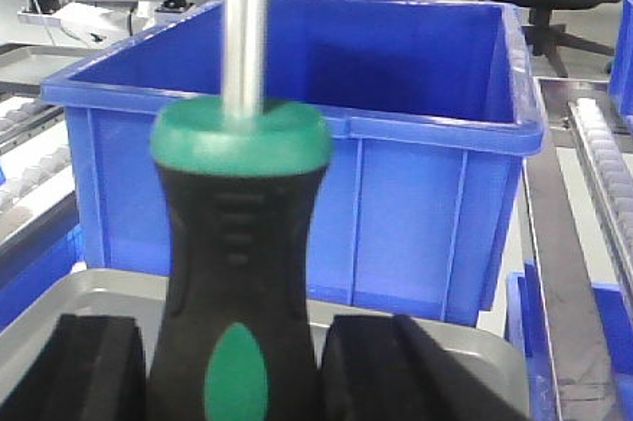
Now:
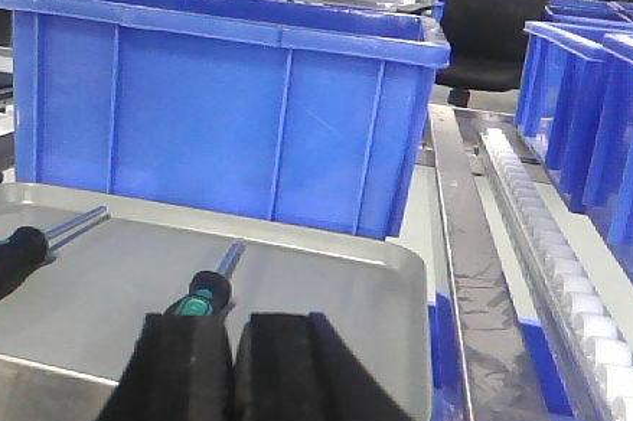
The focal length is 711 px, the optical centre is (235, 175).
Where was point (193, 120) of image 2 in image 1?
hidden
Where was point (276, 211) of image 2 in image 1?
[356, 292]
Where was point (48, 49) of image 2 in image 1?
[103, 139]
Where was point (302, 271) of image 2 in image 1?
hidden
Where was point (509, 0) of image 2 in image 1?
out of view
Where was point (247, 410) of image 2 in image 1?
on the gripper
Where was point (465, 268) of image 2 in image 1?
[570, 368]
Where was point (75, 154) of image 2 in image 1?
[142, 239]
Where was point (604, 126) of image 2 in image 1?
out of view
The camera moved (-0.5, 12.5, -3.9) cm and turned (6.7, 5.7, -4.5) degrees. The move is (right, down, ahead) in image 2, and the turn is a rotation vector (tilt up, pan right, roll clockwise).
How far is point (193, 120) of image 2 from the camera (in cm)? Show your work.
Match in image 1: hidden, so can't triangulate
Depth ~ 55.2 cm
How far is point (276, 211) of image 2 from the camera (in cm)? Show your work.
Match in image 1: (356, 292)
Lens distortion: small
Corrected for the turn = (356, 292) rotated by (-6.7, -5.7, 4.5) degrees = (274, 384)
Disparity in y = 384 - 211 = 173 px
Pixels from centre = 384 - 175 = 209 px
Depth = (focal length * move down - pixels from centre * move ahead) / disparity = (711 * 12.5 - 209 * (-3.9)) / 173 = (8887.5 - (-815.1)) / 173 = 9702.6 / 173 = 56.1 cm
